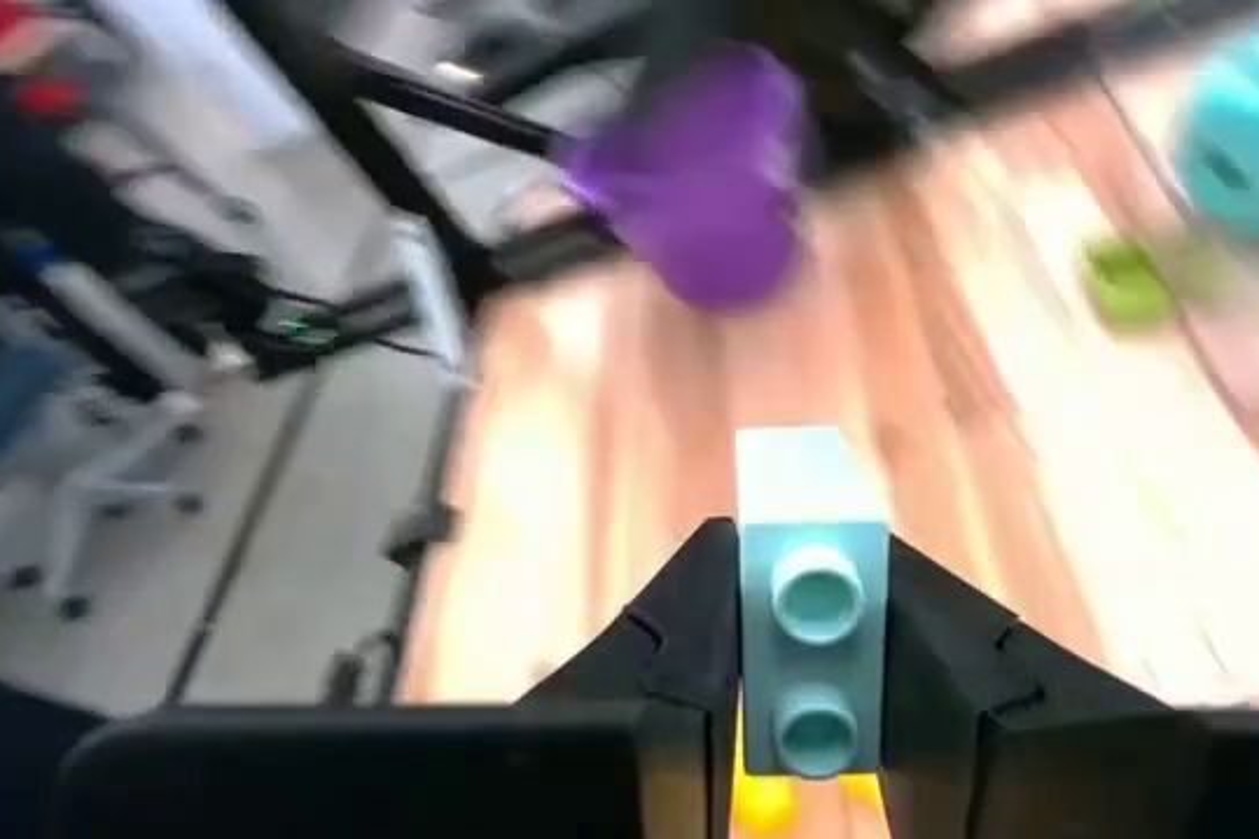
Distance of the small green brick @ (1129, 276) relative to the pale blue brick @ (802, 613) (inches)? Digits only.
16.6
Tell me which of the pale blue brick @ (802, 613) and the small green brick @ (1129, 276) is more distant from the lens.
small green brick
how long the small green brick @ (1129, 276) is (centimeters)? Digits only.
6.0
